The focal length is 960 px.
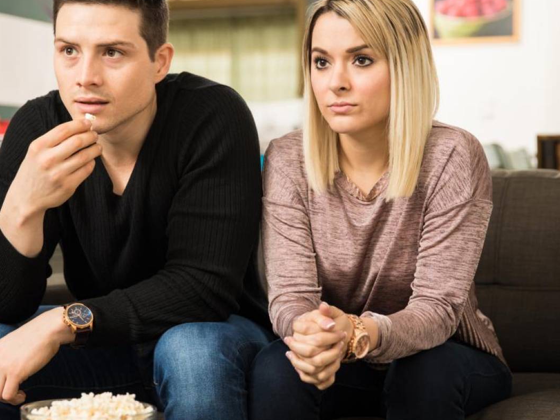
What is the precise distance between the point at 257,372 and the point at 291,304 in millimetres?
147

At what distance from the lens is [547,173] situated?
221 centimetres

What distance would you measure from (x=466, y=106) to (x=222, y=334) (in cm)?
576

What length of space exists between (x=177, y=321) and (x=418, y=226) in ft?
1.46

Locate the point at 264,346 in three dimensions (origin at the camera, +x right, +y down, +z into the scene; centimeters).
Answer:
(-3, 23, 164)

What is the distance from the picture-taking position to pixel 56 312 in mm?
1545

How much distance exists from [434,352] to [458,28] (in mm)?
5871

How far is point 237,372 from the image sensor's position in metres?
1.50

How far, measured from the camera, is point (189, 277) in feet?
5.35

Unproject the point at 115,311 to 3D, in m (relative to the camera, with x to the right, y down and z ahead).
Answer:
(-0.27, 0.17, 1.59)

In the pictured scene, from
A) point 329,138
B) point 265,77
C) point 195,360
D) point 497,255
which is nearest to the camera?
point 195,360

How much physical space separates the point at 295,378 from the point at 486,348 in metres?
0.38

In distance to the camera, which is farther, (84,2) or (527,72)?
(527,72)

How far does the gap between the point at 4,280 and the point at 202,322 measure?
36 cm

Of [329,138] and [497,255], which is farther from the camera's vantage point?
[497,255]

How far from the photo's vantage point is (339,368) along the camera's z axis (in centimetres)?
163

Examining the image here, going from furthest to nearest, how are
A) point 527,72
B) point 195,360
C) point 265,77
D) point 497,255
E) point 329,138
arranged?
point 265,77 > point 527,72 > point 497,255 > point 329,138 > point 195,360

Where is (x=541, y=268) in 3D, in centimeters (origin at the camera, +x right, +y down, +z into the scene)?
(56, 13, 211)

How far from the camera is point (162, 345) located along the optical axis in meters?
1.54

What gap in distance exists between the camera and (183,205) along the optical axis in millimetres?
1699

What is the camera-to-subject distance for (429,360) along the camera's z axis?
1512 mm

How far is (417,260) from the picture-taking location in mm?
1647

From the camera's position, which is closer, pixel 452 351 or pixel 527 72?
pixel 452 351
